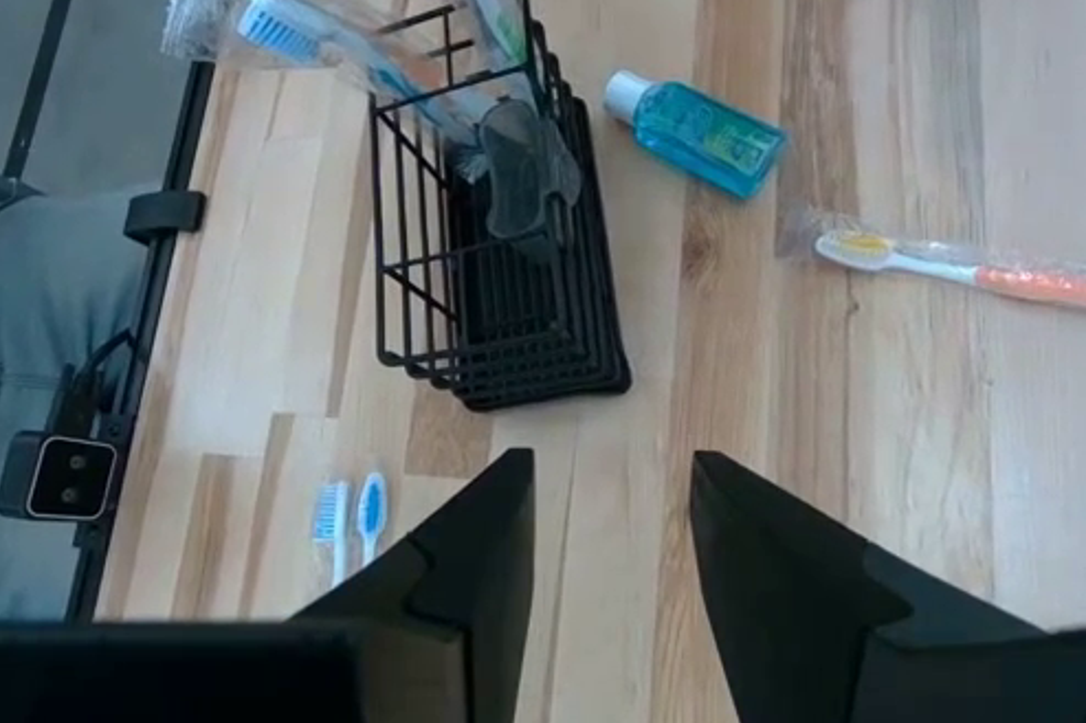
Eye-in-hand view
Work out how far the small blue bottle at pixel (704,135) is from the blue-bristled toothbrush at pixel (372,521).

about 10 inches

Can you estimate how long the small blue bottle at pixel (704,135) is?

about 4 inches

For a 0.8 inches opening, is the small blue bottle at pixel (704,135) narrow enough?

no

